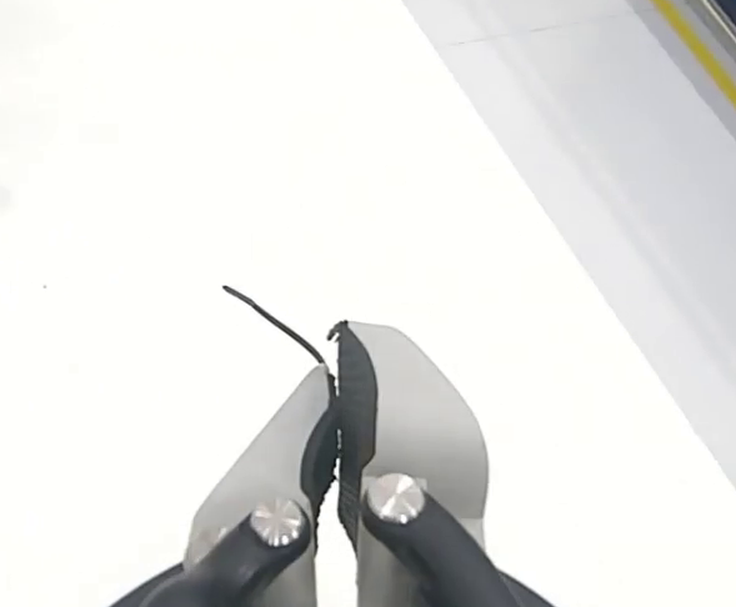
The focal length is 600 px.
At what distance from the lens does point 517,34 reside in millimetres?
1695

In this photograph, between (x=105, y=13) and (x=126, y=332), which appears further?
(x=105, y=13)

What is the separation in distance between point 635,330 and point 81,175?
129.3cm

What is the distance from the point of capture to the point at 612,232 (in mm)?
1470

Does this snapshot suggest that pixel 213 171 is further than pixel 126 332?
Yes

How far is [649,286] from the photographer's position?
1429mm

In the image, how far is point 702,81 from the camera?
1.843m

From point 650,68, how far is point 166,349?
1.863m

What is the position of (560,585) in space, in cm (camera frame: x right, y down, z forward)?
(12.7, 18.3, 34.8)

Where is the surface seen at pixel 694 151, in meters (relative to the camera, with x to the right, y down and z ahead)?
(0.919, -0.406, 1.682)

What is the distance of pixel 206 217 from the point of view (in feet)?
1.263

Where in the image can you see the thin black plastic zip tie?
(278,322)

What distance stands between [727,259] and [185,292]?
5.239 feet

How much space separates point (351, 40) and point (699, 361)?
123.4 cm

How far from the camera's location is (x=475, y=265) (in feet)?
1.468

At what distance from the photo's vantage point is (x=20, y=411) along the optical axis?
29.1cm

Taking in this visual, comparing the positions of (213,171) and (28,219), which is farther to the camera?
(213,171)

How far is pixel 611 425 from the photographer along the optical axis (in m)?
0.420
